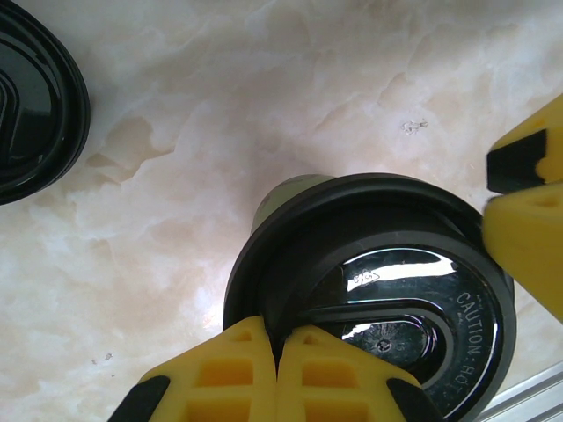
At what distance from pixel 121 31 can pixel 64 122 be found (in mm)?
57

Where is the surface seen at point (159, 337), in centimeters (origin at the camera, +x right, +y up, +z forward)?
(-7.2, -7.7, 21.4)

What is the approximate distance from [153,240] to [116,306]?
4.8cm

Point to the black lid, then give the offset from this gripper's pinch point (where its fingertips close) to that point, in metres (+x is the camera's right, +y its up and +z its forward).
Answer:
(387, 300), offset (0.029, 0.011, -0.003)

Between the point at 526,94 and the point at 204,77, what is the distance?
0.616ft

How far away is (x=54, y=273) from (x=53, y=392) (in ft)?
0.266

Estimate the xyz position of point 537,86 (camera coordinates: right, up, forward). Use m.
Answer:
(0.155, 0.075, 0.203)

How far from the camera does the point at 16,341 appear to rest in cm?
20.4

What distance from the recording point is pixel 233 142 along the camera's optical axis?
0.625 ft

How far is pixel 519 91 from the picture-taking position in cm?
20.2

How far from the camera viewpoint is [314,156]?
19.8 centimetres

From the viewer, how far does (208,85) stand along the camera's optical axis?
7.15 inches

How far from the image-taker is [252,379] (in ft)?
0.223

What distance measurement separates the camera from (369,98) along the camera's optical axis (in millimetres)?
193

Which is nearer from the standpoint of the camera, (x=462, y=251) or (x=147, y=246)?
(x=462, y=251)

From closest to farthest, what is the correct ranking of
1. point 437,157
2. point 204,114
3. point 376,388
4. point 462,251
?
point 376,388 < point 462,251 < point 204,114 < point 437,157

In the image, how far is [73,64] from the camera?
152 millimetres

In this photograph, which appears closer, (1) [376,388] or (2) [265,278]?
(1) [376,388]
